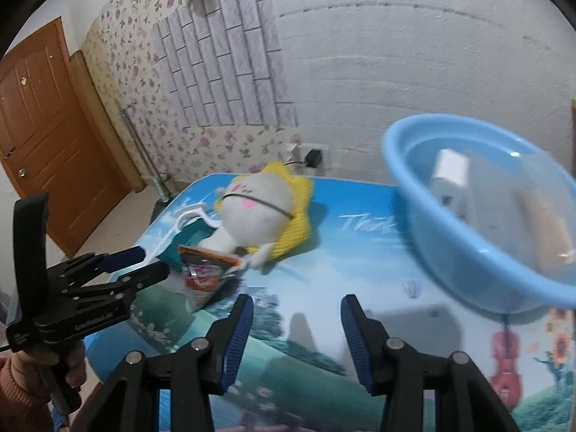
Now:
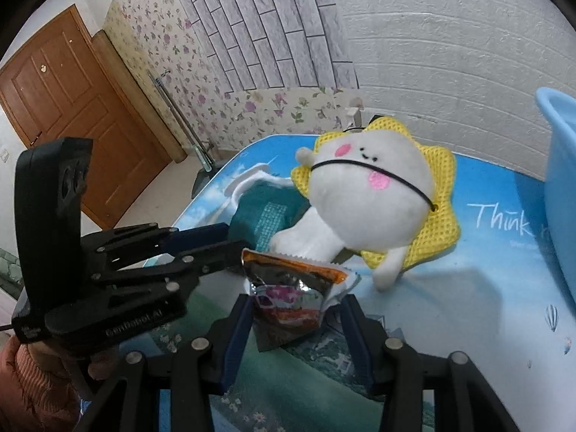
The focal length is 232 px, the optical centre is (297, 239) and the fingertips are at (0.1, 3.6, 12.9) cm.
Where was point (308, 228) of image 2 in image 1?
[218, 235]
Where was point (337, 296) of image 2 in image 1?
[233, 272]
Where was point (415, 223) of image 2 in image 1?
[271, 226]
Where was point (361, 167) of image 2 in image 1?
[240, 197]
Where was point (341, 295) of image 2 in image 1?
[236, 272]
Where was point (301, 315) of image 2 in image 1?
[208, 279]
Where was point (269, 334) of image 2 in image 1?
[195, 298]
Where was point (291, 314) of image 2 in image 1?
[204, 280]
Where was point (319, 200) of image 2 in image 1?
[223, 218]
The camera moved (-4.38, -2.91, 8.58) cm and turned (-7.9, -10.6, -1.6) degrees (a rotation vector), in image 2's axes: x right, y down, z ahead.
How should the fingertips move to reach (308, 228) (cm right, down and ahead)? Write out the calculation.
Same point in image 1: (218, 235)
Lens distortion: too large to triangulate
Estimated depth ≈ 14.3 cm
Right of the camera = (x − centre x) × depth ÷ focal length = (308 − 297) × 14.3 ÷ 232 = 0.7 cm
Down from the camera = (y − centre y) × depth ÷ focal length = (228 − 239) × 14.3 ÷ 232 = -0.7 cm
Offset = (right, down, depth) − fingertips = (0.7, -0.7, 14.3) − (0.1, 3.6, 12.9) = (0.6, -4.3, 1.4) cm
Would closing now pinch that exact spot? no
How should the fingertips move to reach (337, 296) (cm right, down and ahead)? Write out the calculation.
Same point in image 1: (233, 272)
Lens distortion: too large to triangulate
Estimated depth ≈ 12.4 cm
Right of the camera ≈ 2.2 cm
Down from the camera ≈ 3.2 cm
Offset = (right, down, depth) − fingertips = (2.2, 3.2, 12.4) − (0.1, 3.6, 12.9) = (2.1, -0.4, -0.5) cm
Would closing now pinch that exact spot? maybe
